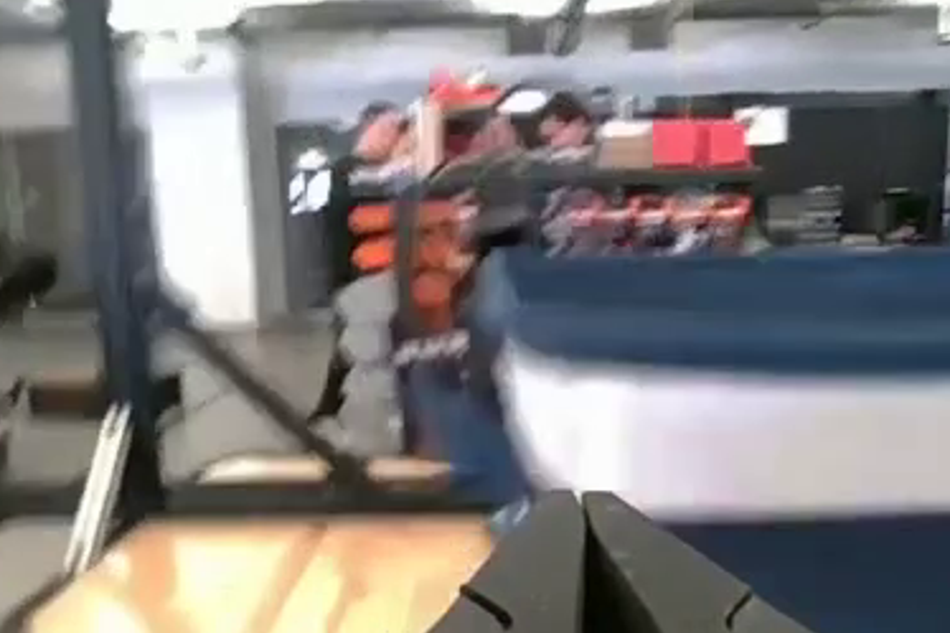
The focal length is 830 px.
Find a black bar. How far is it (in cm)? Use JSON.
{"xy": [346, 469], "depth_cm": 78.7}
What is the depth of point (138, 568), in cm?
68.5
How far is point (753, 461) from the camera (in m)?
0.17
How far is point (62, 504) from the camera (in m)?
0.80
